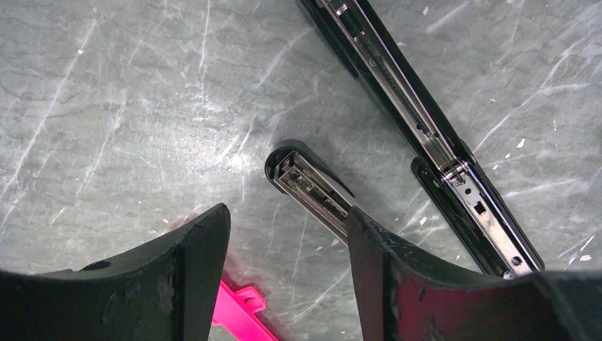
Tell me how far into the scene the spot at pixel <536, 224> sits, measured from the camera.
Close to 9.1 inches.
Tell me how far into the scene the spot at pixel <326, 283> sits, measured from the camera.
Close to 9.9 inches.
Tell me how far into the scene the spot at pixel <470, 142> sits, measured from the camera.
Close to 7.9 inches.
